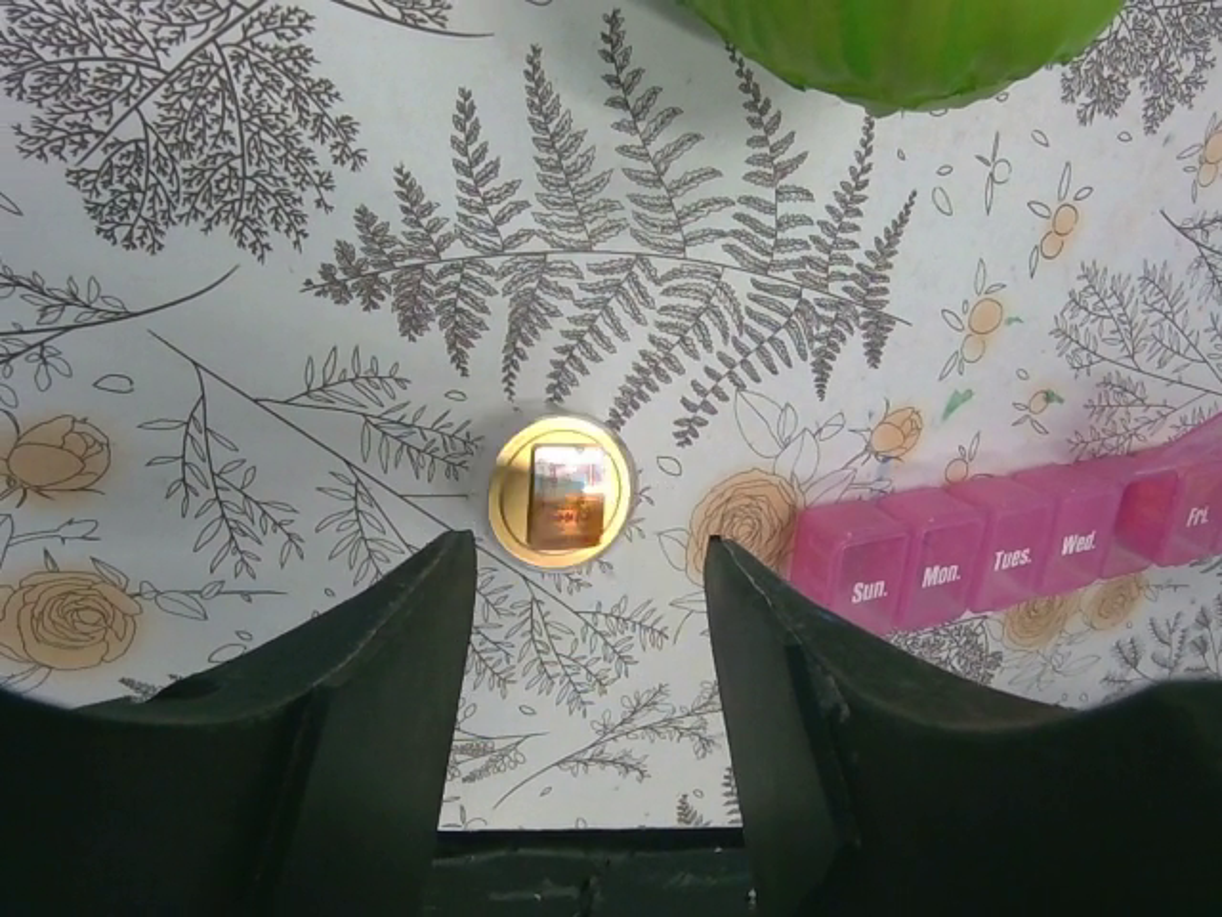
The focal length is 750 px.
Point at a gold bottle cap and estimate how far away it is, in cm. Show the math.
Position in the image: (562, 491)
Edges: (561, 417), (561, 566)
Apparent size = 566 - 417 = 149 px
True size ≈ 3.7 cm
Depth = focal length × true size / apparent size = 750 × 3.7 / 149 = 18.6 cm
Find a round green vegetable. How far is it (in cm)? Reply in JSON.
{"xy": [888, 56], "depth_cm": 11.4}
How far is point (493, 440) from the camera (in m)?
0.187
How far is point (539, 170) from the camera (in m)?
0.168
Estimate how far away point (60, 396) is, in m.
0.153
